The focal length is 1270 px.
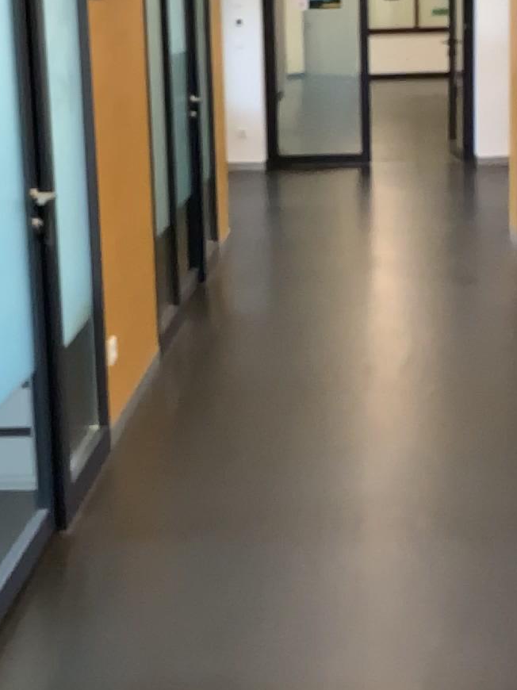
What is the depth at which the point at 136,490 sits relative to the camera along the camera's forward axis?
4.17 metres

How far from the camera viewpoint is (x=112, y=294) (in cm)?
489

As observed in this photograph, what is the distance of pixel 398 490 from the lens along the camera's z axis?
4.07 m

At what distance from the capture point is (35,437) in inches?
150

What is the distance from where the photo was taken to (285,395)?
198 inches

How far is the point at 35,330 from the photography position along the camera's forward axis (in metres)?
3.76

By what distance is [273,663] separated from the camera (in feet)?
10.2
